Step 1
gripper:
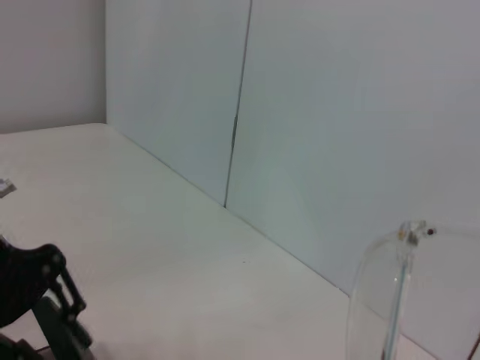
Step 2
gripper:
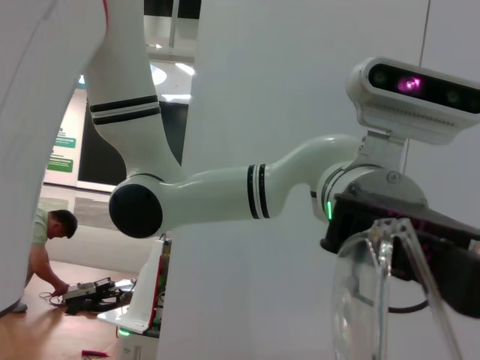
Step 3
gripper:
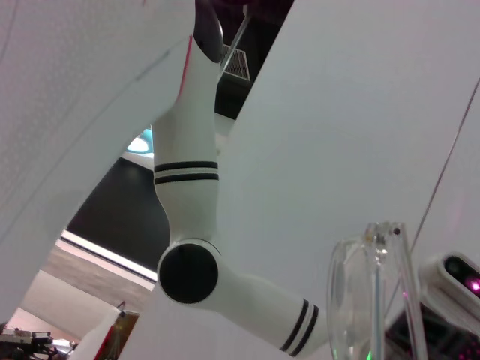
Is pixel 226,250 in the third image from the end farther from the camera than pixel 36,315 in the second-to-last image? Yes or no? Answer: no
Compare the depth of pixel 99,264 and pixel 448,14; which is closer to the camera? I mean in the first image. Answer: pixel 448,14
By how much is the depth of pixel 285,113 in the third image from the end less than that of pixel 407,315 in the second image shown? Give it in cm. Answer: 17.8 centimeters
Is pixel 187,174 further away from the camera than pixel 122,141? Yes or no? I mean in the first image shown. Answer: no
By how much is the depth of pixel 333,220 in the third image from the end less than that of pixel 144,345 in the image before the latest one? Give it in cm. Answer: 151.0 centimeters
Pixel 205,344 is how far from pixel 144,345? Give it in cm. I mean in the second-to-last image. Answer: 137.9 centimeters
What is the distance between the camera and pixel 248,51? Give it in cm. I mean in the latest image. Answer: 414.5 centimeters
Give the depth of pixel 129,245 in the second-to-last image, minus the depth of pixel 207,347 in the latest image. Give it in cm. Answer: 295.5 centimeters
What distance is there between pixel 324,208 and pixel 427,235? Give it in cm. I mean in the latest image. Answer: 18.3 centimeters
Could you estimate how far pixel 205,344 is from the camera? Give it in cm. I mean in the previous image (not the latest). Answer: 82.9 centimeters
